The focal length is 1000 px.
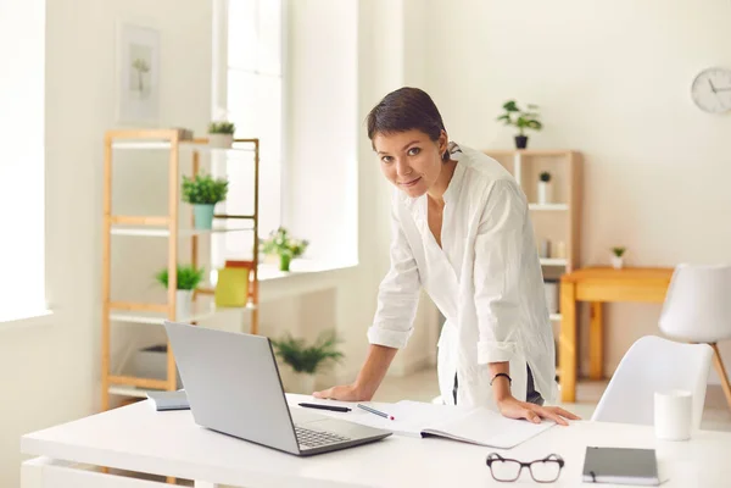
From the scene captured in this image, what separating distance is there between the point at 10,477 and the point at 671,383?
2407 mm

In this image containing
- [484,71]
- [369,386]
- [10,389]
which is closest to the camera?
[369,386]

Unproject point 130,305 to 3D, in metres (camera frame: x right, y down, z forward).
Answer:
(-0.94, 0.25, 4.01)

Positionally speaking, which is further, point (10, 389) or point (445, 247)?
point (10, 389)

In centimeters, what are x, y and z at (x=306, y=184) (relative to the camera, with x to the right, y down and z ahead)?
(-37, -37, 632)

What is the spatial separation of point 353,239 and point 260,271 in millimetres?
913

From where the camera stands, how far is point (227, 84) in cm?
530

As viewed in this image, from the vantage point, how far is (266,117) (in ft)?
19.7

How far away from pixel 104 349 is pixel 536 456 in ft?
8.49

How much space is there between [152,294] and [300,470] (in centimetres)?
281

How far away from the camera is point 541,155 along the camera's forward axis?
6582 millimetres

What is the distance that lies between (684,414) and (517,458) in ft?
1.19

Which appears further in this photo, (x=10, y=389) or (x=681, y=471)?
(x=10, y=389)

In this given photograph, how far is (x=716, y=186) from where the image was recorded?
247 inches

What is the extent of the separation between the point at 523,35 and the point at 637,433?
5.06 metres

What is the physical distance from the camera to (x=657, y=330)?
6457 millimetres

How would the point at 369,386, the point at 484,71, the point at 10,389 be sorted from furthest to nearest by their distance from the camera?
the point at 484,71 → the point at 10,389 → the point at 369,386

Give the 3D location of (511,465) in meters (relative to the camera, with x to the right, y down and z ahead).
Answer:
(0.26, 0.39, 1.78)

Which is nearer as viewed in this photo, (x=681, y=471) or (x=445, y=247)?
(x=681, y=471)

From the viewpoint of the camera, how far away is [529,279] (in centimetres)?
245

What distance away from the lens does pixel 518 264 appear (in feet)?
7.55

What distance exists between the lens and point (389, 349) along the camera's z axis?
2473 mm

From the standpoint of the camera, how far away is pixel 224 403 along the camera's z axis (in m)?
1.97
